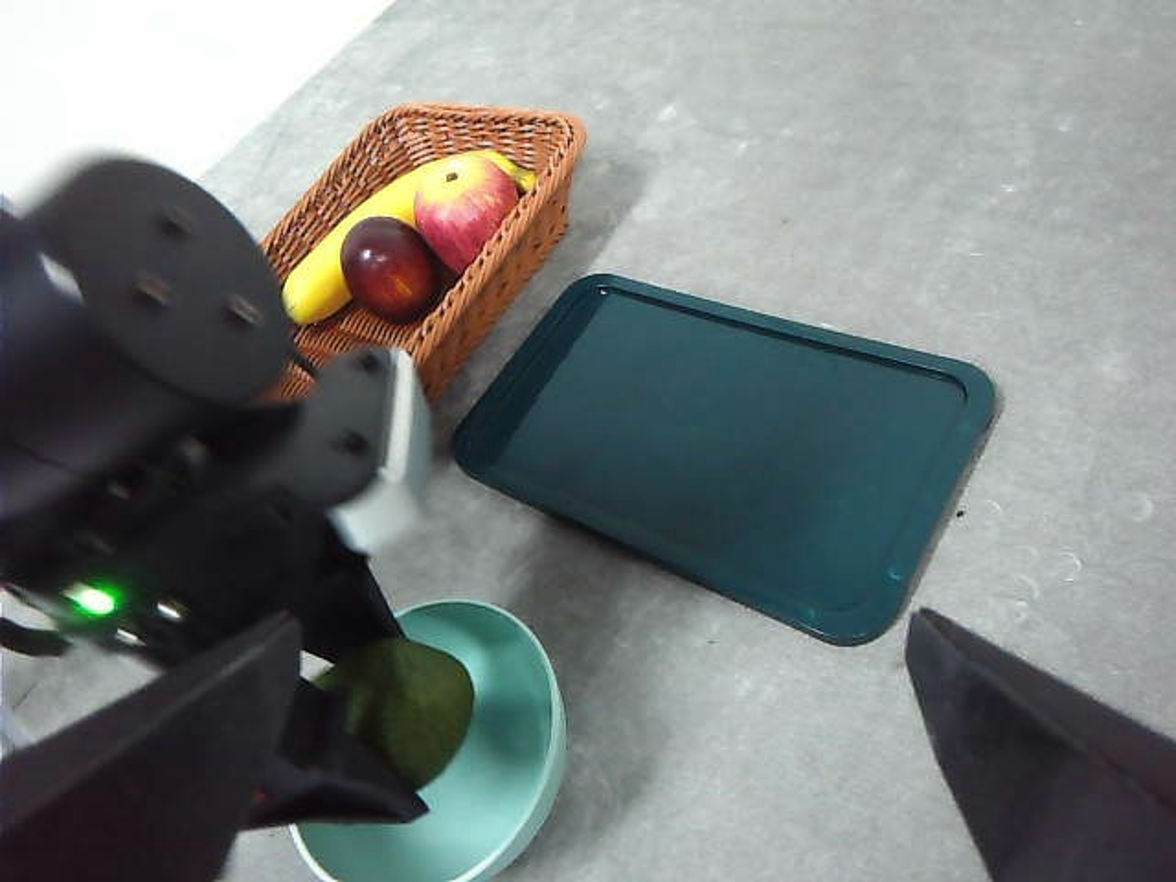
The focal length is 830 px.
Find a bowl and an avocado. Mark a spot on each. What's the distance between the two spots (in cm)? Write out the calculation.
Bowl: at (524, 737), depth ≈ 36.3 cm
Avocado: at (408, 706), depth ≈ 26.7 cm
Difference across the image ≈ 5.3 cm
Depth difference = 36.3 − 26.7 = 9.6 cm
Straight-line distance = √(difference across the image² + depth difference²) = √(5.3² + 9.6²) = 11.0 cm
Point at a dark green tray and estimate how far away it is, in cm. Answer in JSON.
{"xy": [735, 443], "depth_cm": 43.7}
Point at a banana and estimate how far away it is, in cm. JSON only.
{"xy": [340, 258], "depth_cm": 53.4}
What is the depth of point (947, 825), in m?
0.31
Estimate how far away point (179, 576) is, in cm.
20.8
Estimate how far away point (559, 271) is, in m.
0.56
